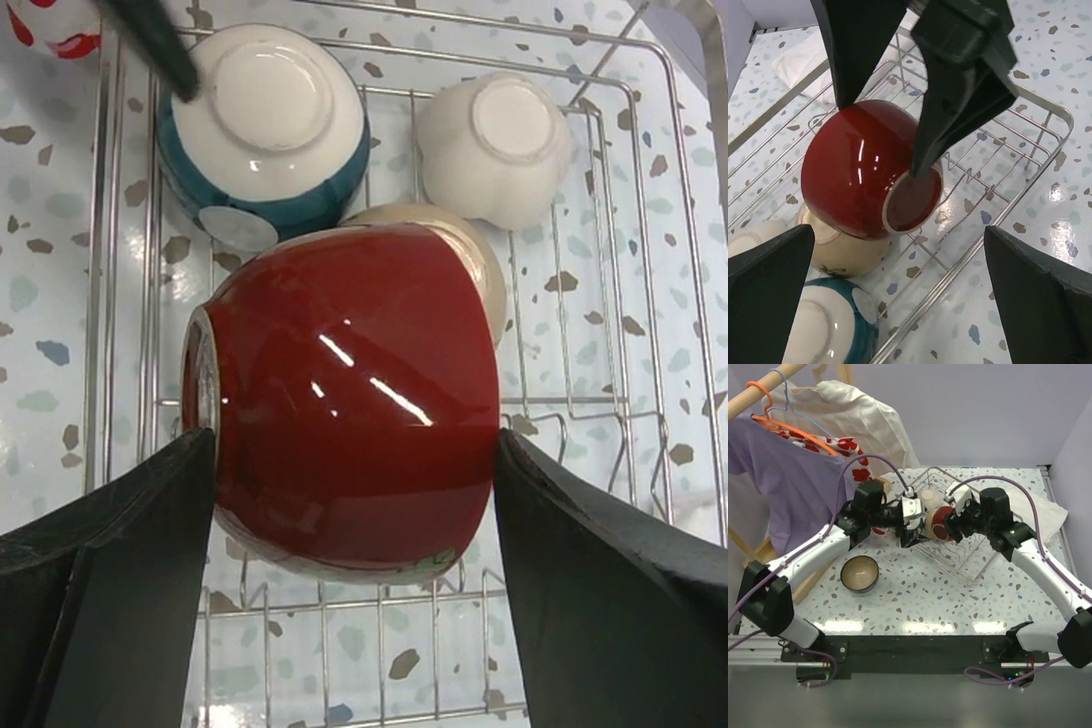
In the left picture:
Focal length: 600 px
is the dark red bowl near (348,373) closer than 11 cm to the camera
No
